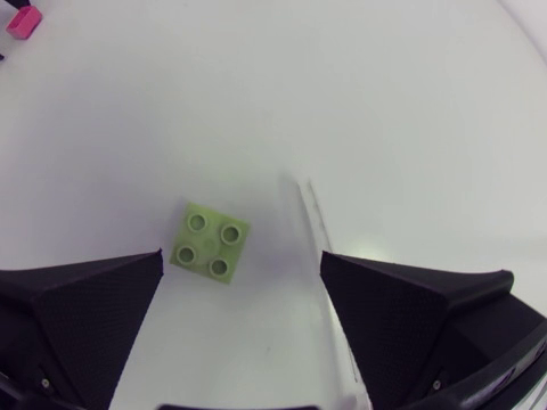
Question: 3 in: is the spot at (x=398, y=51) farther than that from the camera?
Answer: yes

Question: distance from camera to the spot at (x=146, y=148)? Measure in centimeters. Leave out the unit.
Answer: 13.5

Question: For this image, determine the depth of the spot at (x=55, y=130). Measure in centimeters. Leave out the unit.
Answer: 12.8

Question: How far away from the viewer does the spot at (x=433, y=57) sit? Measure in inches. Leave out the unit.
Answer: 6.4

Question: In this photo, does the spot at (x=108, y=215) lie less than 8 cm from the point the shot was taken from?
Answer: no

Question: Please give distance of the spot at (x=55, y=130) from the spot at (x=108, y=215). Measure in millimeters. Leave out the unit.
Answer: 81

